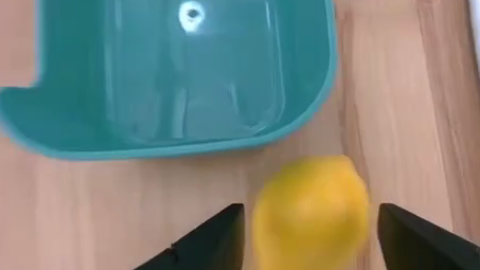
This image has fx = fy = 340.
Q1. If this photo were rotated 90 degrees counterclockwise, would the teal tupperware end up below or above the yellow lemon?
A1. Below.

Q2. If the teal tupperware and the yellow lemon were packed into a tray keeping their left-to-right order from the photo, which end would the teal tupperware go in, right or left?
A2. Left.

